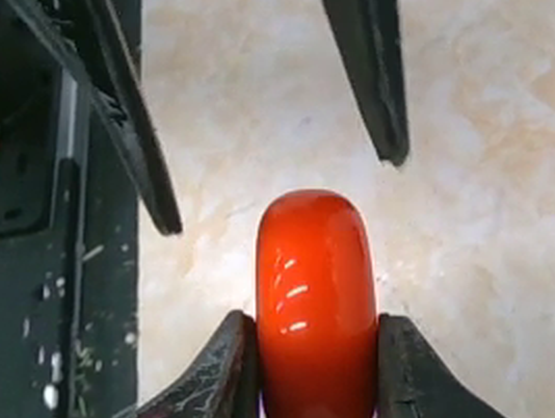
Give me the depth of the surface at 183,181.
approximately 46.8 cm
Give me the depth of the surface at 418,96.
approximately 45.9 cm
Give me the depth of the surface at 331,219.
approximately 14.1 cm
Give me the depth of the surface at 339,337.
approximately 12.9 cm
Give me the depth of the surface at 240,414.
approximately 10.8 cm
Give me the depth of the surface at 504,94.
approximately 44.7 cm
